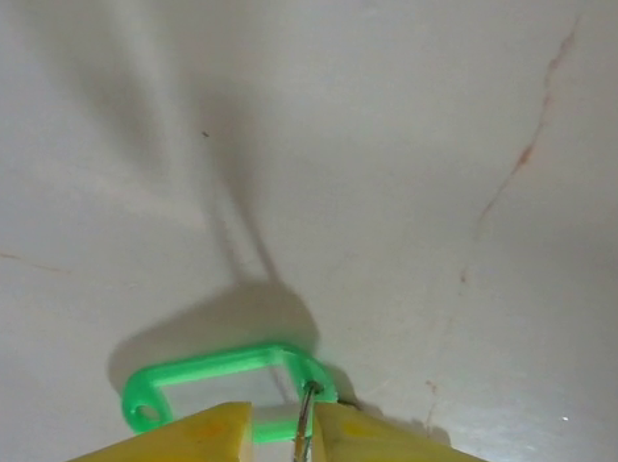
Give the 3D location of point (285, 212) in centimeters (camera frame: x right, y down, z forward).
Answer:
(-0.4, -0.3, 9.1)

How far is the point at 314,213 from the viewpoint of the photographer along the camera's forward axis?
0.297ft

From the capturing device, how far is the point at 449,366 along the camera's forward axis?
0.333ft

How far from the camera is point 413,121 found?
0.271ft

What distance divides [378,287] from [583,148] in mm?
40

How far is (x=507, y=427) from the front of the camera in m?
0.106

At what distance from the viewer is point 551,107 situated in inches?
3.16

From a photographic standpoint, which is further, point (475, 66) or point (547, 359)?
point (547, 359)

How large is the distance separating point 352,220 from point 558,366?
49 millimetres

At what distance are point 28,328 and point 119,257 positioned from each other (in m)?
0.030

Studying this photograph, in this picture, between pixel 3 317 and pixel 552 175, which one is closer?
pixel 552 175

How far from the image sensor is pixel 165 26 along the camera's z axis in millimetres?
80

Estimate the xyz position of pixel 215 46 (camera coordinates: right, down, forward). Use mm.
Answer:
(-15, -29, 80)

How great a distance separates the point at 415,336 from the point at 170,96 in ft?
0.203

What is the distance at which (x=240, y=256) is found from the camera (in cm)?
9.5

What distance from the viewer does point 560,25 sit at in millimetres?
76

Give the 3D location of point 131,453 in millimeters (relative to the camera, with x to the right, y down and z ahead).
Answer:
(-25, 31, 69)

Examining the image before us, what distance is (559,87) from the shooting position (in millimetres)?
79

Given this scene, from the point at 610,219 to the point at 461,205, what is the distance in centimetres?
2.4

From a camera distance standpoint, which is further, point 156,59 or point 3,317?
point 3,317

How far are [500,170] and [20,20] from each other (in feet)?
0.265
